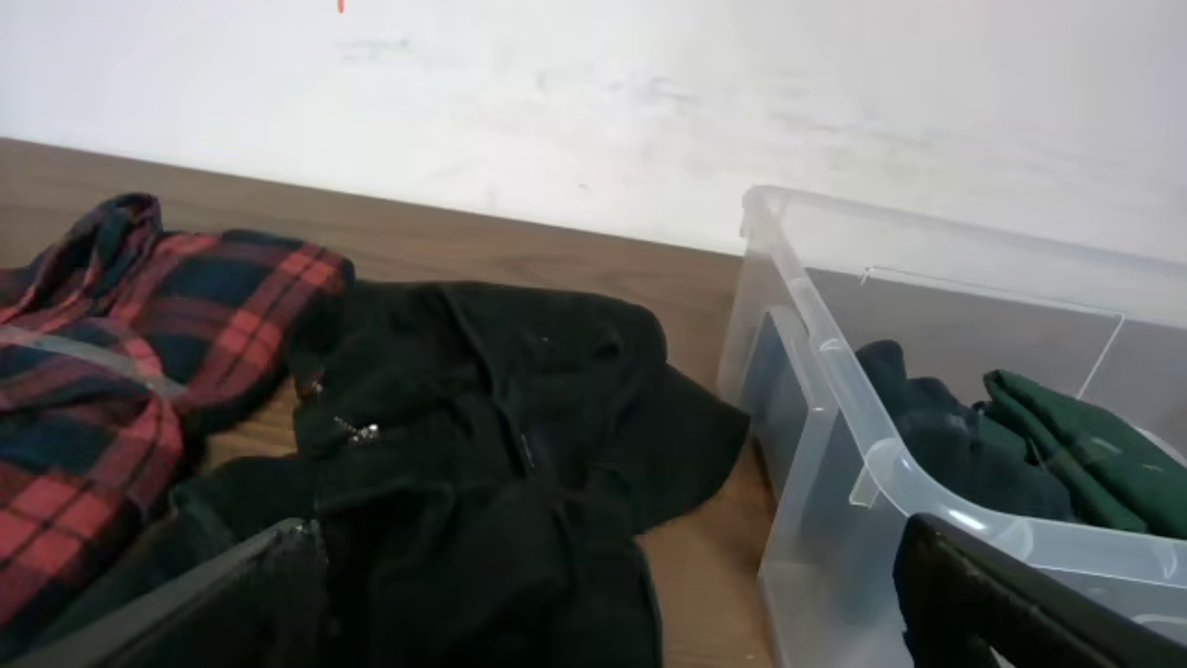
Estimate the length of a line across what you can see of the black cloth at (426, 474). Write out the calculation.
Actual size ≈ 23.9 cm
Edge pixels: (214, 473), (725, 477)
Apparent size = √((725 - 214)² + (477 - 473)²) = 511 px
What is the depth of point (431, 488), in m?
0.219
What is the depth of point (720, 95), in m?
0.540
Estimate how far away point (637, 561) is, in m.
0.234
